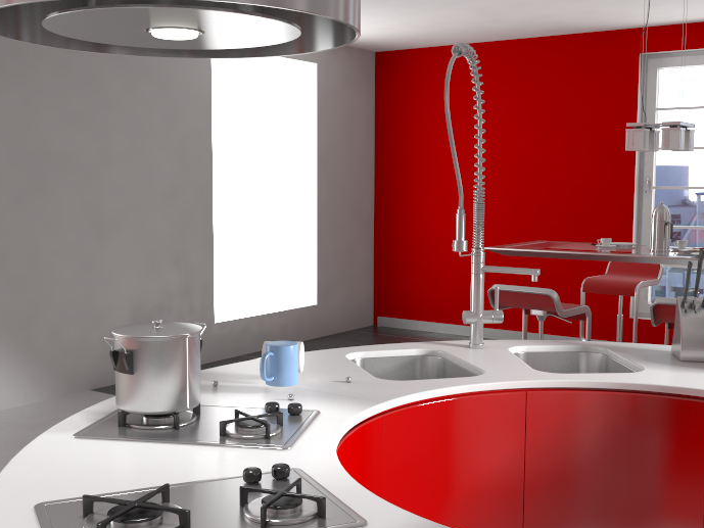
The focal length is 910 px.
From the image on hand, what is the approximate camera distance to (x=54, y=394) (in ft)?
19.0

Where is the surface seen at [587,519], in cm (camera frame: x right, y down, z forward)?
(63, 68, 240)

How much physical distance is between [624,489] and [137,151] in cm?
466

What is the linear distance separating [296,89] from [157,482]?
6.71 m

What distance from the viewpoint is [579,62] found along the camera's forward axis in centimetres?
743

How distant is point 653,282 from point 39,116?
4.13 metres

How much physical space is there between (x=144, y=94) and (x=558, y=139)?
341 centimetres

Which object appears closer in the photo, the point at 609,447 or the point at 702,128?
the point at 609,447

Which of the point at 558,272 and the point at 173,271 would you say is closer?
the point at 173,271

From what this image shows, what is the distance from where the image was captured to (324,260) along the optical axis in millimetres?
8090

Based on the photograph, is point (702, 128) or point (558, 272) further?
point (558, 272)

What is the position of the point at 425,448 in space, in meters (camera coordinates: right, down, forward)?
(0.18, 0.46, 2.25)

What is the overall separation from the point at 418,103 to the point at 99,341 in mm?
3786

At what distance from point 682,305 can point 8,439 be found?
12.1 ft

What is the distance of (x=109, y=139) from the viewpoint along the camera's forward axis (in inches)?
238

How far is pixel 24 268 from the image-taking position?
557 cm

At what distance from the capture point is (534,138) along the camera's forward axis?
7.70m

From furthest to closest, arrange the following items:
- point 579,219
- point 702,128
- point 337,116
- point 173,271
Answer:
1. point 337,116
2. point 579,219
3. point 702,128
4. point 173,271

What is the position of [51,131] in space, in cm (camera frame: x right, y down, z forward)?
(-188, -83, 568)

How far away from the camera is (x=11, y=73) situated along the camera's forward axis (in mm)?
5432

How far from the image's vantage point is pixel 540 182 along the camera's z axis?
25.3ft

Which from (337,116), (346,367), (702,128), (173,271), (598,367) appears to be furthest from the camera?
(337,116)

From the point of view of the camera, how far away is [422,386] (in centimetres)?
229
